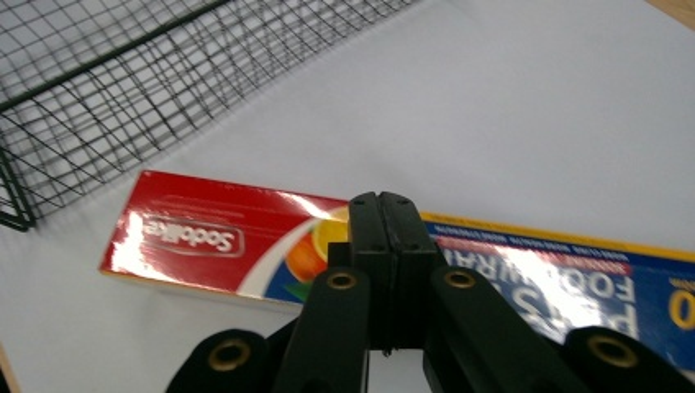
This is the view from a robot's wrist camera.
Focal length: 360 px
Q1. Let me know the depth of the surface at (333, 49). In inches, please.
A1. 10.9 in, roughly.

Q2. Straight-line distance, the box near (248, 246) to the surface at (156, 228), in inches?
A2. roughly 1.7 in

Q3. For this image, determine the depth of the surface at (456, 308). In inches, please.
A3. About 2.5 in.

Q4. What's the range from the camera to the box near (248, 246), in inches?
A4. Close to 6.4 in.

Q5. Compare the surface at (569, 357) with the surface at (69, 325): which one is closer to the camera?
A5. the surface at (569, 357)

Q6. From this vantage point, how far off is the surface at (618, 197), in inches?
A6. Maybe 9.1 in.

